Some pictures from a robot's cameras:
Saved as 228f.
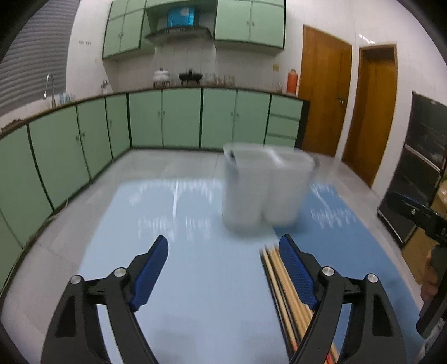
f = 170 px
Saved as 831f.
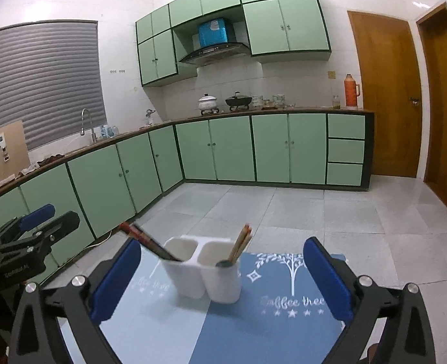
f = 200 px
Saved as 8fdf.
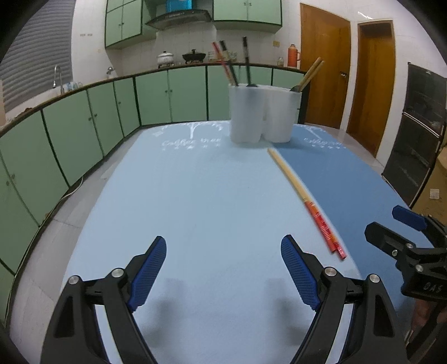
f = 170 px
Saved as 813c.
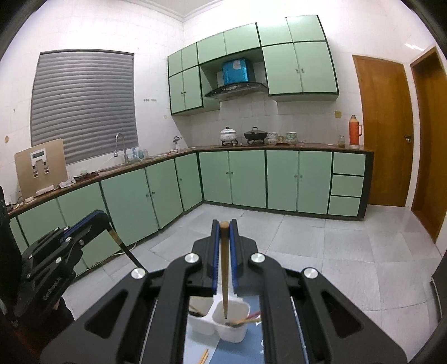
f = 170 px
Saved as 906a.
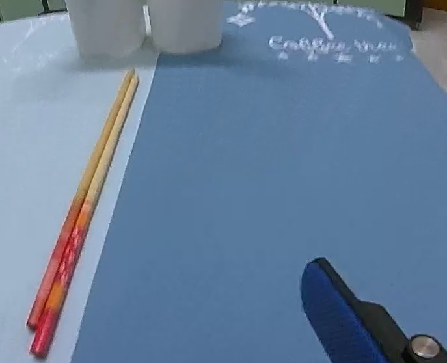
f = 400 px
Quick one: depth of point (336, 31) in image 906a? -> 1.3 feet
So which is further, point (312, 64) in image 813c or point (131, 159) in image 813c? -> Point (131, 159) in image 813c
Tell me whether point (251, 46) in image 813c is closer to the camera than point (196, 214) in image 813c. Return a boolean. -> True
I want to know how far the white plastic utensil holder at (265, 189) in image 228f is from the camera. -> 0.8 feet
